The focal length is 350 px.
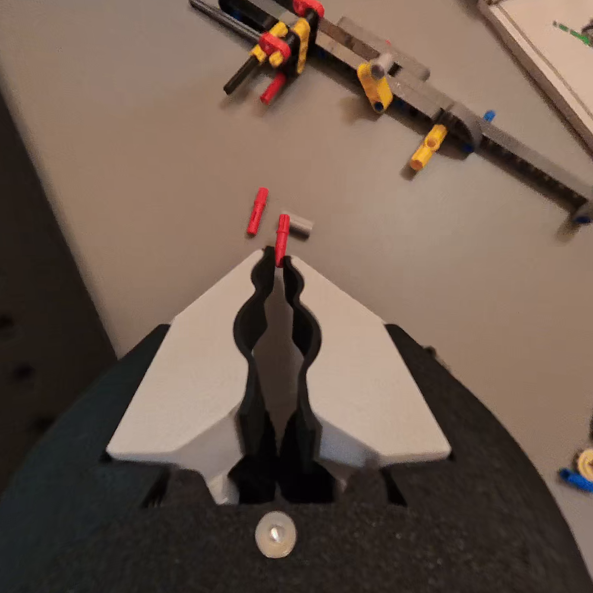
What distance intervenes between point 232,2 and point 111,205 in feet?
0.398

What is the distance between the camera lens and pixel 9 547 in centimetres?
5.0

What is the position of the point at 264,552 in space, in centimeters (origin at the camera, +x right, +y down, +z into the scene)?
(-0.5, 3.6, 4.8)

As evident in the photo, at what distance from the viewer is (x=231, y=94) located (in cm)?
17.8

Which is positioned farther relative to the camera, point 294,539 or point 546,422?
point 546,422

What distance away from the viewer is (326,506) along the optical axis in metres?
0.053

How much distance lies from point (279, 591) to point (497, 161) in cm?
20.1

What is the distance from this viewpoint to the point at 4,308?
0.441ft

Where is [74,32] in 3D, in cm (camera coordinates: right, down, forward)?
(-11.7, -13.9, 17.8)

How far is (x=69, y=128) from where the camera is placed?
0.556 ft

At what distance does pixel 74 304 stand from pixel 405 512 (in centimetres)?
14.8

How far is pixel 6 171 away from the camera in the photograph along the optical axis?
14.9 centimetres

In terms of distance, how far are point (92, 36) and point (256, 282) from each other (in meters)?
0.174

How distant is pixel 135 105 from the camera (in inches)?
6.84

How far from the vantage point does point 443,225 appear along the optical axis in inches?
6.83

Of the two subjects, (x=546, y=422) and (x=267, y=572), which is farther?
(x=546, y=422)

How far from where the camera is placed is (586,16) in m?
0.192

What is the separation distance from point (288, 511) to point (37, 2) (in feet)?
0.872

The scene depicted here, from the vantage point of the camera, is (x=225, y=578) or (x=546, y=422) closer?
(x=225, y=578)

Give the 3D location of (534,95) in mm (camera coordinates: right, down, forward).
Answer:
(124, -105, 188)

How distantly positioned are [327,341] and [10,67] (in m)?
0.218
